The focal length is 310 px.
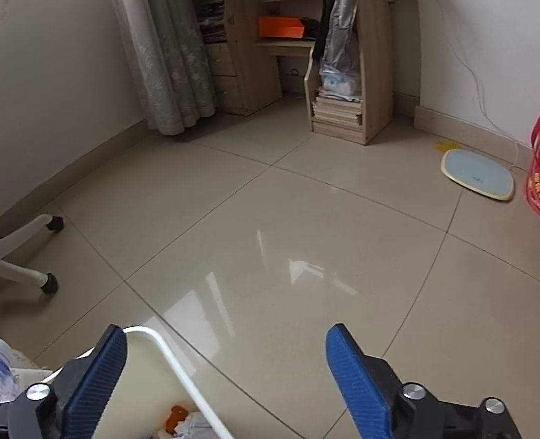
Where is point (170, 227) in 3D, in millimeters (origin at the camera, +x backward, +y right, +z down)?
(-867, -288, 22)

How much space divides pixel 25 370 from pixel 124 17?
1.23 meters

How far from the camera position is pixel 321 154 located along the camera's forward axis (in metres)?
1.06

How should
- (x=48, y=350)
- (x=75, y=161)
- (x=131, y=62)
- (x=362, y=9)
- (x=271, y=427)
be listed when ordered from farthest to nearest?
(x=75, y=161) → (x=131, y=62) → (x=362, y=9) → (x=48, y=350) → (x=271, y=427)

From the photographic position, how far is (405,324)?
550 mm

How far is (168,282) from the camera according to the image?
0.71 m

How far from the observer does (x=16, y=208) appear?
1.02 meters

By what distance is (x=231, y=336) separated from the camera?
23.06 inches

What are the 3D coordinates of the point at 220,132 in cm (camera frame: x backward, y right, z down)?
(-131.1, -20.6, -38.2)

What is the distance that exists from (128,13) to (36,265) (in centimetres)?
99.3

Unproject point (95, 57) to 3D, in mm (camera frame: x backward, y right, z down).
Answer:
(-1094, -742, -754)

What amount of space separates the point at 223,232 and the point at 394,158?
2.067 ft

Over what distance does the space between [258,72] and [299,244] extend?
3.239ft

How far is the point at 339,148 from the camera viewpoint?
1.08 m

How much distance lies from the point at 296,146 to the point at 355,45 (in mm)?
437

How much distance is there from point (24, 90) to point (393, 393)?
1441 mm

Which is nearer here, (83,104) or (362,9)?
(362,9)

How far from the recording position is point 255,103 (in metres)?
1.43

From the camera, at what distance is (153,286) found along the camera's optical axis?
703mm

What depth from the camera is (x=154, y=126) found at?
130.1 centimetres

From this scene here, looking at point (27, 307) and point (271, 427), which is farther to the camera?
point (27, 307)

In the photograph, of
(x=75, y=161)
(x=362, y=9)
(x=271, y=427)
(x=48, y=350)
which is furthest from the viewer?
(x=75, y=161)

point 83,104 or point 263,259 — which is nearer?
point 263,259
